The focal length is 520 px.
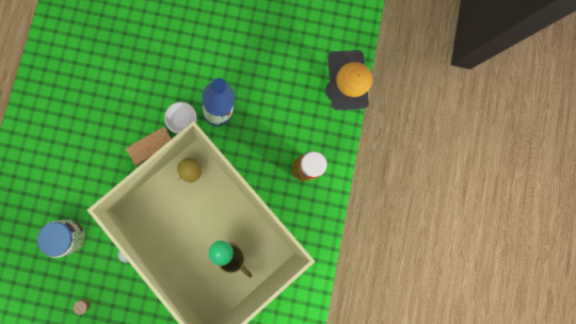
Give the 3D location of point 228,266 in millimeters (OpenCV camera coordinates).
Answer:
(-151, 264, 1322)

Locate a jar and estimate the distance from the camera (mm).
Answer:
(308, 166), 1229 mm

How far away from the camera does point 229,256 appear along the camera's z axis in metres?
1.185

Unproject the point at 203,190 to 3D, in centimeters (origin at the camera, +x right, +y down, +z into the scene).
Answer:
(-21.9, 7.4, 133.5)

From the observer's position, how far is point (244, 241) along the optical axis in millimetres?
1338

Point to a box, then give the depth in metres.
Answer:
[148, 146], 1.298 metres

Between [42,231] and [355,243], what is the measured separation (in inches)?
51.70

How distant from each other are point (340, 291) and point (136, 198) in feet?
3.583

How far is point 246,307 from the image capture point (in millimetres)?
1206

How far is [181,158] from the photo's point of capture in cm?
133.4

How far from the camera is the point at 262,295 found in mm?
1188

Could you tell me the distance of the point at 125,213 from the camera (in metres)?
1.300

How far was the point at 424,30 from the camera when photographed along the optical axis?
2.290 meters

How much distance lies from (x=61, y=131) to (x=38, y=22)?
309 mm

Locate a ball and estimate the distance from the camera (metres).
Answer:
(220, 253), 1.173 metres

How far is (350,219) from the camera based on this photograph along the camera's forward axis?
7.098 feet

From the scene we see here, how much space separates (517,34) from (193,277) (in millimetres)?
1382

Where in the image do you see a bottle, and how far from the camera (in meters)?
(218,102), 1.140 meters
